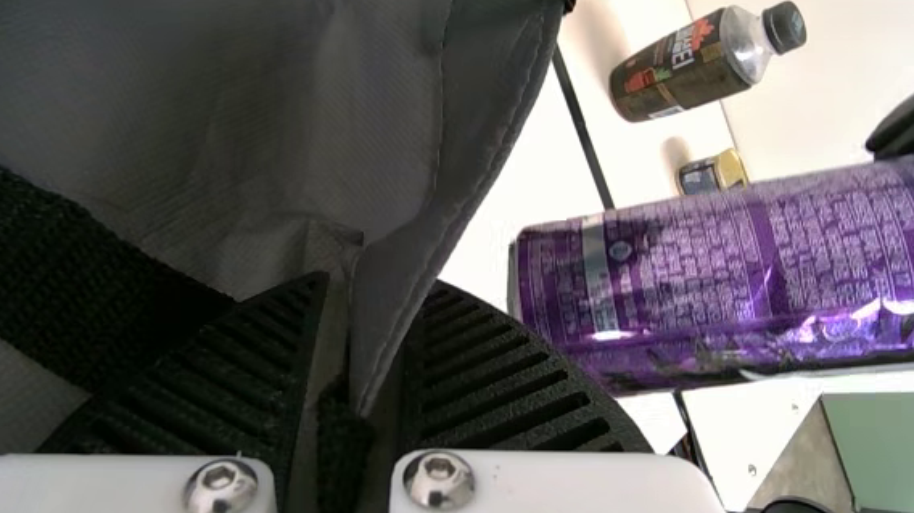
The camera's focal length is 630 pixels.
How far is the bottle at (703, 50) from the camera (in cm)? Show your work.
Real size ≈ 7.1 cm
Edge pixels: (690, 25), (726, 95)
Size in the image = √((726 - 690)² + (95 - 25)²) = 79 px
Distance = focal length · real size / size in the image = 630 · 7.1 / 79 = 56.6 cm
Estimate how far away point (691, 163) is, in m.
0.661
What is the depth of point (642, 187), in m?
0.617
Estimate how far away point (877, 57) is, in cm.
64.7
